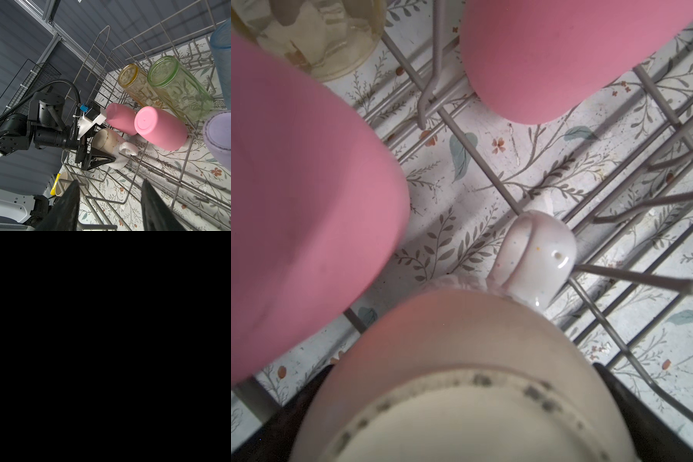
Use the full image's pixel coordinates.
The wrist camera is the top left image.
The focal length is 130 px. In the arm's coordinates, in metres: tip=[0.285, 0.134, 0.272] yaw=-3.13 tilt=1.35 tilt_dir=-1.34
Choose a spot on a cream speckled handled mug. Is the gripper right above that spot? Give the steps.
Cream speckled handled mug: at (108, 141)
Spot straight below the gripper: (212, 224)
Gap right in the image ~ -0.130 m
Gap up in the image ~ 0.161 m
Image right, in the arm's axes = (cos(yaw), sin(yaw)) = (cos(-3.13), sin(-3.13)) = (-1.000, -0.012)
Image up, in the arm's axes = (-sin(yaw), cos(yaw)) = (0.012, -1.000)
Move = gap right * image right + gap up * image up = -0.130 * (-1.000, -0.012) + 0.161 * (0.012, -1.000) = (0.132, -0.159) m
New position = tip + move = (0.285, 0.134) + (0.132, -0.159) = (0.417, -0.025) m
Length of the move = sqrt(0.132**2 + (-0.159)**2) = 0.207 m
Lined up (within 0.02 m)? 0.207 >= 0.02, so no
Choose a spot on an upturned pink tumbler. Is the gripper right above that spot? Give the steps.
Upturned pink tumbler: at (120, 118)
Spot straight below the gripper: (212, 224)
Gap right in the image ~ -0.091 m
Gap up in the image ~ 0.216 m
Image right, in the arm's axes = (cos(yaw), sin(yaw)) = (cos(-3.13), sin(-3.13)) = (-1.000, -0.012)
Image up, in the arm's axes = (-sin(yaw), cos(yaw)) = (0.012, -1.000)
Move = gap right * image right + gap up * image up = -0.091 * (-1.000, -0.012) + 0.216 * (0.012, -1.000) = (0.094, -0.215) m
New position = tip + move = (0.285, 0.134) + (0.094, -0.215) = (0.379, -0.081) m
Length of the move = sqrt(0.094**2 + (-0.215)**2) = 0.235 m
Lined up (within 0.02 m)? 0.235 >= 0.02, so no
